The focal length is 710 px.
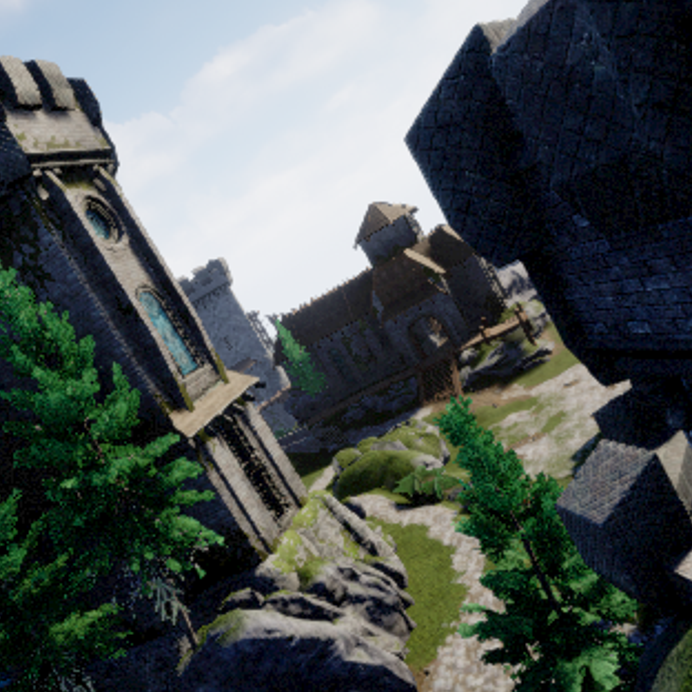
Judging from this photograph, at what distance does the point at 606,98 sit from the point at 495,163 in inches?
106

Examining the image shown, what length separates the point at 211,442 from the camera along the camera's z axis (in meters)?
26.4

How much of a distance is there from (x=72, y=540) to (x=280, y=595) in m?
7.32

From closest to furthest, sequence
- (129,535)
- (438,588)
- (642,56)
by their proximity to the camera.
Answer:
(642,56) < (129,535) < (438,588)

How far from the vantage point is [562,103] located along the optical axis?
576 cm

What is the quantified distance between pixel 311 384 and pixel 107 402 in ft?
155

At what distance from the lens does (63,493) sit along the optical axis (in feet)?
61.4

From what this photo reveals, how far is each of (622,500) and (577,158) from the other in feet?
20.2

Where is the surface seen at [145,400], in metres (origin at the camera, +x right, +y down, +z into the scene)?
(-7.48, 2.07, 25.40)

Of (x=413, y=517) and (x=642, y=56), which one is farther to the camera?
(x=413, y=517)

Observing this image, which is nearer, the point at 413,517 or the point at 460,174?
the point at 460,174

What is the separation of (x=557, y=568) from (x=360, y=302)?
1989 inches

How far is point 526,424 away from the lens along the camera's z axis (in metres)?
47.9

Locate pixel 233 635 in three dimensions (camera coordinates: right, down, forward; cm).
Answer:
(-348, 891, 2069)

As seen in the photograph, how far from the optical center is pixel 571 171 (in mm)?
6105

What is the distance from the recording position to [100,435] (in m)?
19.8

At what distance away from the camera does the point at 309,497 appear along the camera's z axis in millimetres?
31042

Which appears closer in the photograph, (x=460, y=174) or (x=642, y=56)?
(x=642, y=56)

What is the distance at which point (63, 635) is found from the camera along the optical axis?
819 inches

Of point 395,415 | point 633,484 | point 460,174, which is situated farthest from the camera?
point 395,415

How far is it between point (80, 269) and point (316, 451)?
37995 millimetres

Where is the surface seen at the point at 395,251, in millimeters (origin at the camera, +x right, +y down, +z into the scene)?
(3983, -7970, 64875)

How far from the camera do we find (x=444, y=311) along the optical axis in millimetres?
61866
